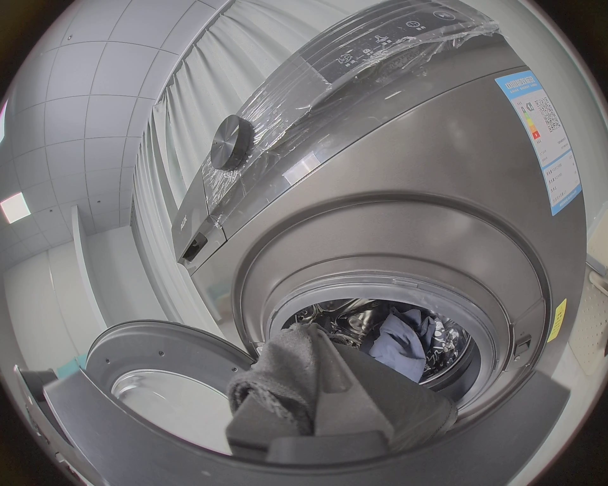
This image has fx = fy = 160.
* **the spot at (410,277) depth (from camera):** 12.1 cm
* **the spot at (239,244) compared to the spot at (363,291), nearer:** The spot at (363,291)
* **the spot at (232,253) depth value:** 20.6 cm
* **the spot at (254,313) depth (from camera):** 24.4 cm
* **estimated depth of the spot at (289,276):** 18.7 cm
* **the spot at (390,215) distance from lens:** 11.6 cm
